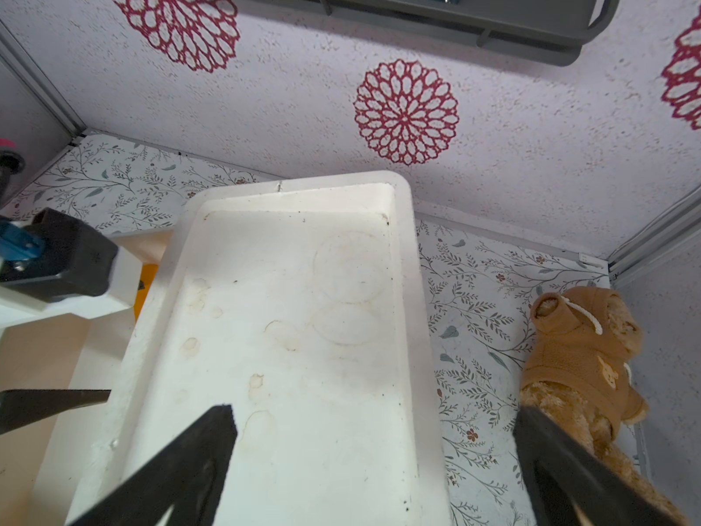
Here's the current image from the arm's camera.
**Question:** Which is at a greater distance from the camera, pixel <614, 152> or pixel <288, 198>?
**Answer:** pixel <614, 152>

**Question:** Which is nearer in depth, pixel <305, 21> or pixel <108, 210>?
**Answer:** pixel <305, 21>

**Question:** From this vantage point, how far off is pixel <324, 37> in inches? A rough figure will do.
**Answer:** roughly 16 in

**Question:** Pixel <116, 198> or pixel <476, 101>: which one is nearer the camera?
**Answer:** pixel <476, 101>

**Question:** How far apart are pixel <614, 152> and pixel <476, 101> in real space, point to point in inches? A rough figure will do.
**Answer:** roughly 8 in

